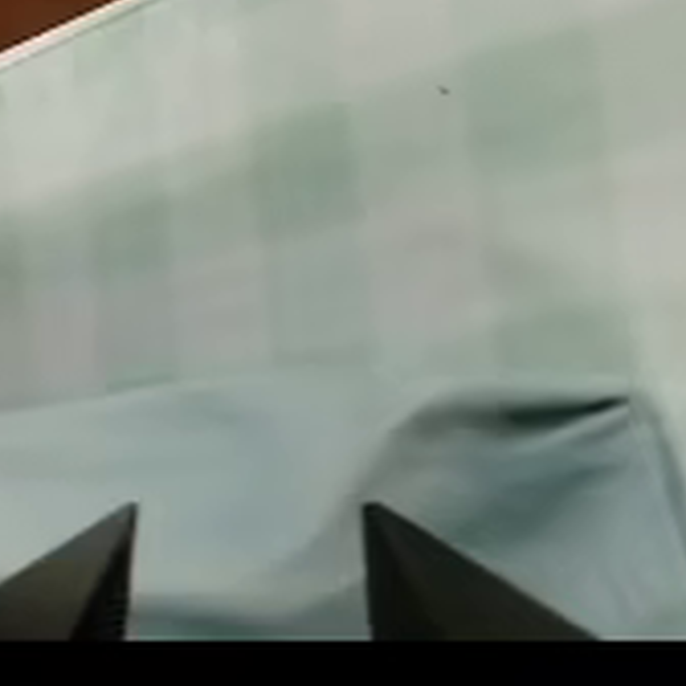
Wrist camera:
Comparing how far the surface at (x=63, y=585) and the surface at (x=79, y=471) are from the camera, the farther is the surface at (x=79, y=471).
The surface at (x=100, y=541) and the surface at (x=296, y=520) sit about 16 centimetres from each other.
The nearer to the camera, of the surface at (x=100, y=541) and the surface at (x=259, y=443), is the surface at (x=100, y=541).
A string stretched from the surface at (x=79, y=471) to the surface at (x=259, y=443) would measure 9 centimetres.
